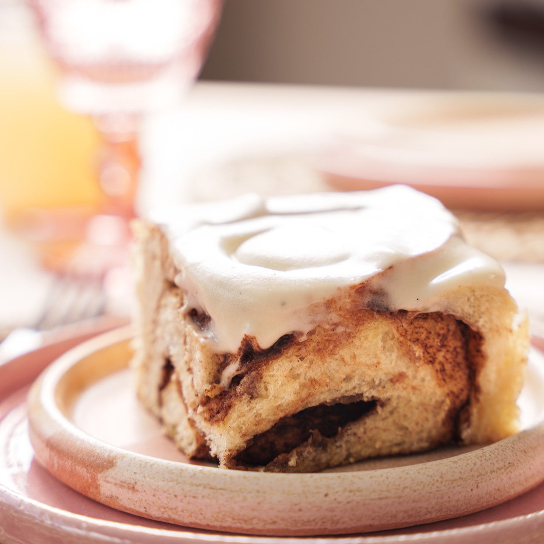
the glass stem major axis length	1.8 in
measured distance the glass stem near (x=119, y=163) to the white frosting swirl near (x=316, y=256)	8.9 in
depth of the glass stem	19.4 in
